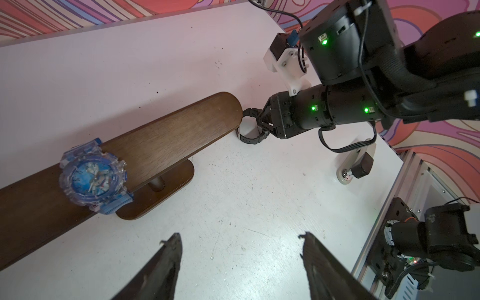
[request] As the wrist camera sees it, which direction, left or right, brings the gripper toward contact with the translucent blue watch?
[reply] left
[request] Which vertical edge of the picture, left or right, is furthest from the dark wooden stand near [166, 132]?
[reply] right
[request] Which of the image's two halves, left or right, should you print if you want the translucent blue watch out of the print?
[reply] right
